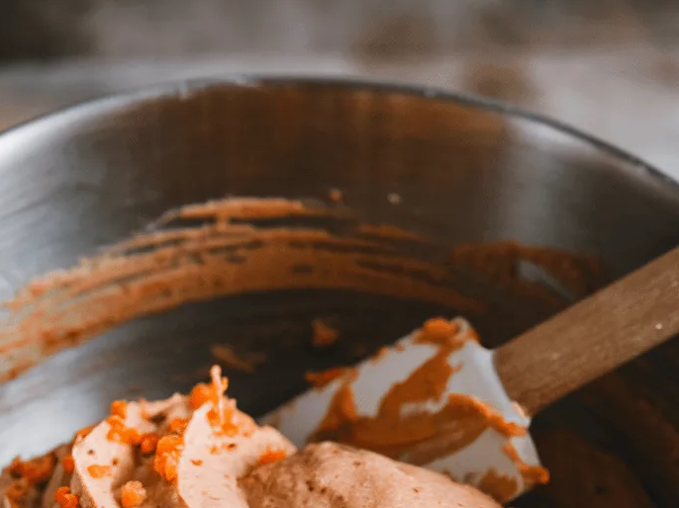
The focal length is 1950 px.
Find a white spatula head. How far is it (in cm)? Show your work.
Position in the image: (423, 410)
Endpoints: (269, 414), (527, 431)
Size in pixels = √((527 - 269)² + (431 - 414)²) = 259 px
Real size ≈ 6.0 cm
Depth = focal length × real size / size in pixels = 1950 × 6.0 / 259 = 45.2 cm
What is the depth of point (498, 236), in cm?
46.6
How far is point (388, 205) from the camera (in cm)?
47.3
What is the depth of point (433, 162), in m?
0.462
